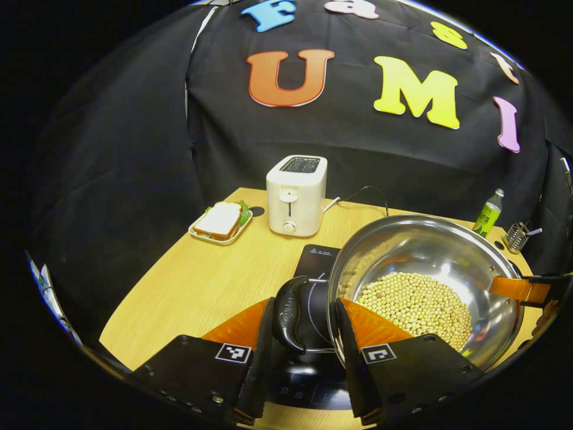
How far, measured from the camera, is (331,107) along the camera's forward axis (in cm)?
54.6

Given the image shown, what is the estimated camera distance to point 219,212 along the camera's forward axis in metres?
0.464

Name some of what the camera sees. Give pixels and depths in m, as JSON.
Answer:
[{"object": "dark cooktop", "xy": [314, 262], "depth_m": 0.321}, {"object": "pot", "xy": [427, 286], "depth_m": 0.187}]

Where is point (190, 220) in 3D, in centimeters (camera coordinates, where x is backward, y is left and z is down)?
(-77.6, 43.2, 2.6)

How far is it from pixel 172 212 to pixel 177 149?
0.292 metres

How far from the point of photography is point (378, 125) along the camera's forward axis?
52.7cm

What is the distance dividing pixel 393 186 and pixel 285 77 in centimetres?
60.7

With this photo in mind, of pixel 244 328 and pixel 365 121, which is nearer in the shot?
pixel 244 328

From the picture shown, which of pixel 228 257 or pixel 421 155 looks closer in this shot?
pixel 228 257

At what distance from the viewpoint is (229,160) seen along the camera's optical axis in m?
0.725

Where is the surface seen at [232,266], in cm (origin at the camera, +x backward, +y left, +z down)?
(-36.6, 11.2, 11.7)

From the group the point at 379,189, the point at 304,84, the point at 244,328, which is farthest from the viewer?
the point at 379,189

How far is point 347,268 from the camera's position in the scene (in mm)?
176

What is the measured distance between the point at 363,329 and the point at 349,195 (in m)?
0.658

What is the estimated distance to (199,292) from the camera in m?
0.302

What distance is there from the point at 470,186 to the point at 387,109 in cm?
49.0

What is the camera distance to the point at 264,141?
660 mm

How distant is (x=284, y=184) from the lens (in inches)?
15.03
